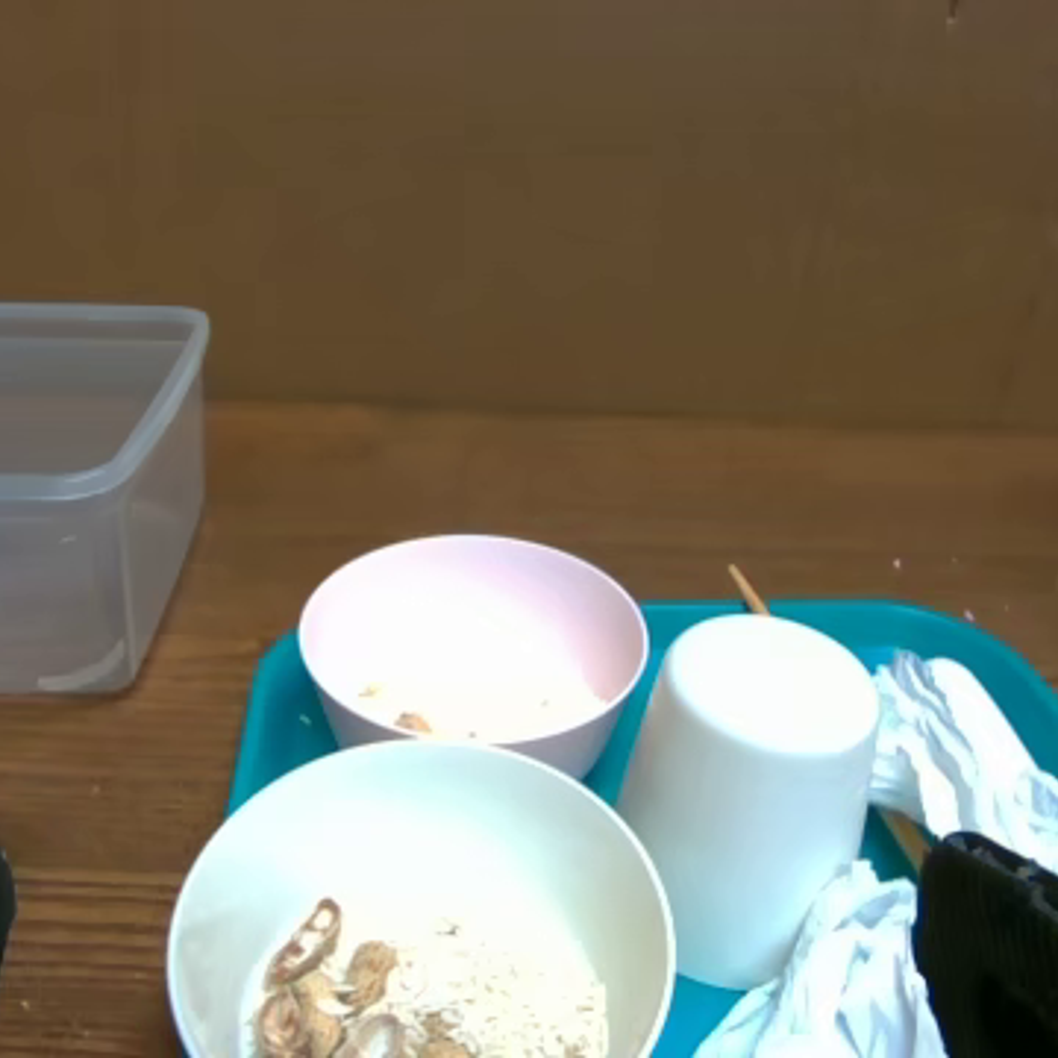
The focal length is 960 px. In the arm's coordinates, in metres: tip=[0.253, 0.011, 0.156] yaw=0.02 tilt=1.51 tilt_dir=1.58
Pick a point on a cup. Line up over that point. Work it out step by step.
Cup: at (742, 806)
Going straight down, the gripper lands: below the picture
Offset right in the picture ≈ 0.075 m
Offset up in the picture ≈ 0.107 m
Picture right, in the arm's axes = (cos(yaw), sin(yaw)) = (cos(0.02), sin(0.02)) = (1.000, 0.020)
Picture up, in the arm's axes = (-sin(yaw), cos(yaw)) = (-0.020, 1.000)
Move = offset right · picture right + offset up · picture up = 0.075 · (1.000, 0.020) + 0.107 · (-0.020, 1.000) = (0.073, 0.108) m
Goal = tip + move = (0.253, 0.011) + (0.073, 0.108) = (0.326, 0.119) m
Distance to move = √(0.073² + 0.108²) = 0.130 m
Lined up to begin with (within 0.02 m)? 0.130 ≥ 0.02, so no
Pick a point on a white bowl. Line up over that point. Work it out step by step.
White bowl: at (415, 827)
Going straight down, the gripper lands: below the picture
Offset right in the picture ≈ -0.006 m
Offset up in the picture ≈ 0.131 m
Picture right, in the arm's axes = (cos(yaw), sin(yaw)) = (cos(0.02), sin(0.02)) = (1.000, 0.020)
Picture up, in the arm's axes = (-sin(yaw), cos(yaw)) = (-0.020, 1.000)
Move = offset right · picture right + offset up · picture up = -0.006 · (1.000, 0.020) + 0.131 · (-0.020, 1.000) = (-0.009, 0.131) m
Goal = tip + move = (0.253, 0.011) + (-0.009, 0.131) = (0.244, 0.142) m
Distance to move = √((-0.009)² + 0.131²) = 0.131 m
Lined up to begin with (within 0.02 m)? 0.131 ≥ 0.02, so no
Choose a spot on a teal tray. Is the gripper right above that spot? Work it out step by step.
Teal tray: at (880, 630)
Going straight down, the gripper lands: below the picture
Offset right in the picture ≈ 0.182 m
Offset up in the picture ≈ 0.259 m
Picture right, in the arm's axes = (cos(yaw), sin(yaw)) = (cos(0.02), sin(0.02)) = (1.000, 0.020)
Picture up, in the arm's axes = (-sin(yaw), cos(yaw)) = (-0.020, 1.000)
Move = offset right · picture right + offset up · picture up = 0.182 · (1.000, 0.020) + 0.259 · (-0.020, 1.000) = (0.177, 0.263) m
Goal = tip + move = (0.253, 0.011) + (0.177, 0.263) = (0.430, 0.274) m
Distance to move = √(0.177² + 0.263²) = 0.317 m
Lined up (within 0.02 m)? 0.317 ≥ 0.02, so no
